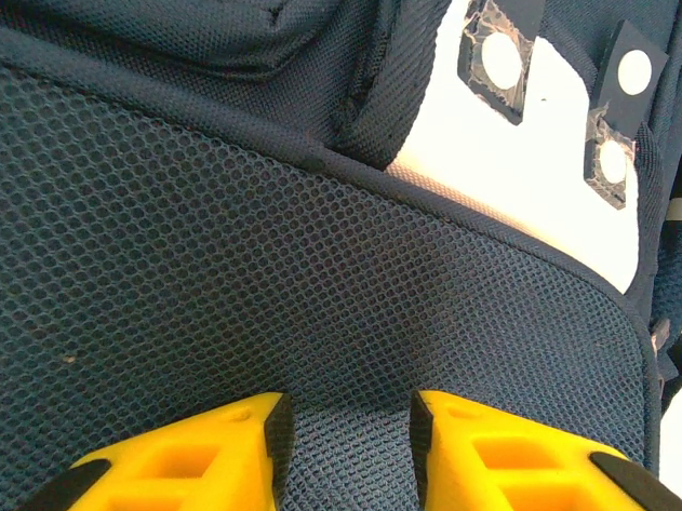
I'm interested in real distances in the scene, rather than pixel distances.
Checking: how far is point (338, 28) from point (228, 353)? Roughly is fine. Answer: ~0.08 m
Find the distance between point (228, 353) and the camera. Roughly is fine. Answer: ~0.08 m
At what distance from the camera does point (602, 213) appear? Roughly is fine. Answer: ~0.13 m
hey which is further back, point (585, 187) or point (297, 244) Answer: point (585, 187)
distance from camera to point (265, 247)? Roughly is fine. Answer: ~0.08 m
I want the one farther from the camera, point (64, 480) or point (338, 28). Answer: point (338, 28)
